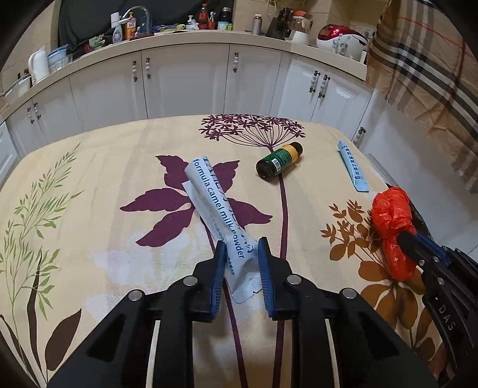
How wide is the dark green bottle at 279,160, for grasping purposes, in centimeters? To fit around the dark green bottle at 279,160, the fingers should spread 2.2 centimeters.
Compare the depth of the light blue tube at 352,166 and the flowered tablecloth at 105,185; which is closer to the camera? Between the light blue tube at 352,166 and the flowered tablecloth at 105,185, the one closer to the camera is the flowered tablecloth.
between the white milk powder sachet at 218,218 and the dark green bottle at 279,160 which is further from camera Between the white milk powder sachet at 218,218 and the dark green bottle at 279,160, the one lying at greater depth is the dark green bottle.
